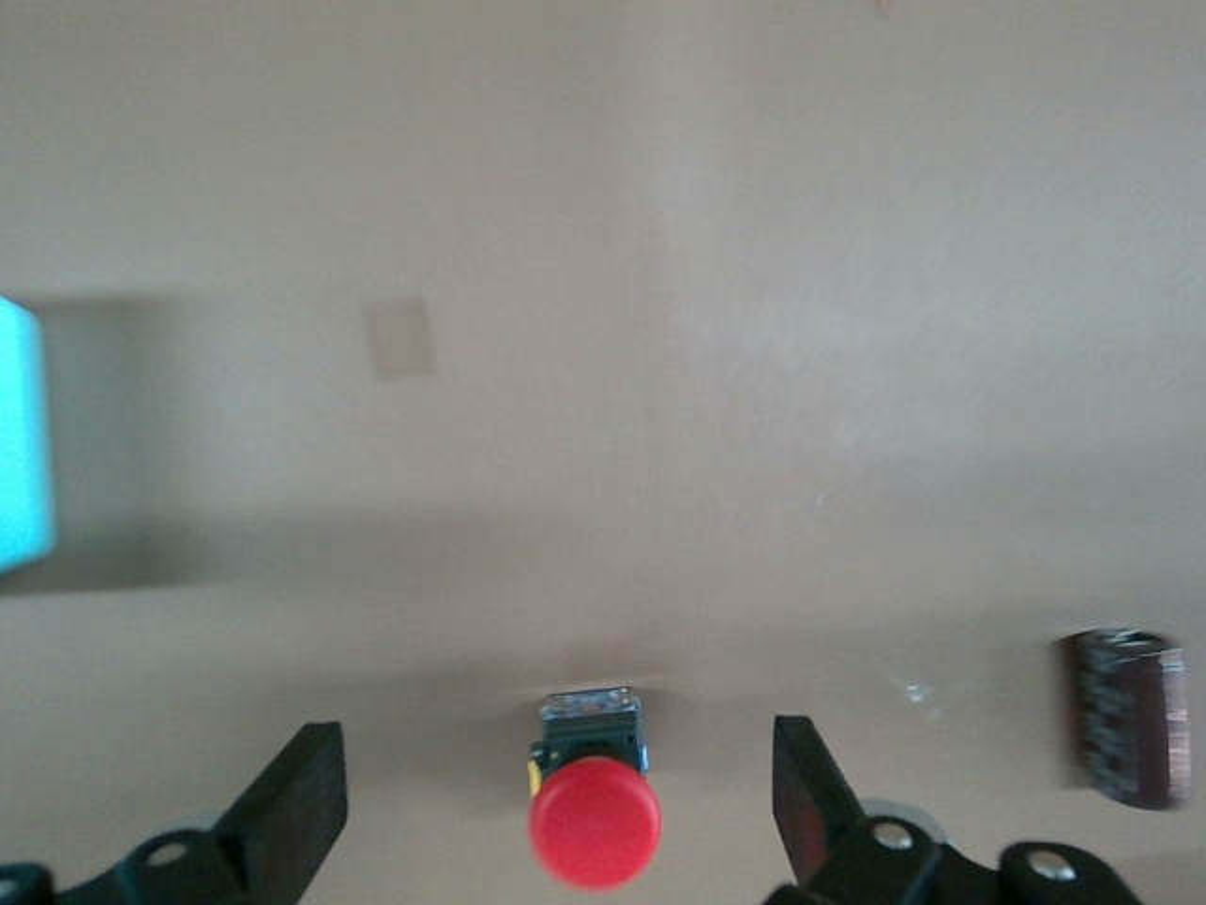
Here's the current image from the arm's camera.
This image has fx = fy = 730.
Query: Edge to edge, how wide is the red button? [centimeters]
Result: 3.8
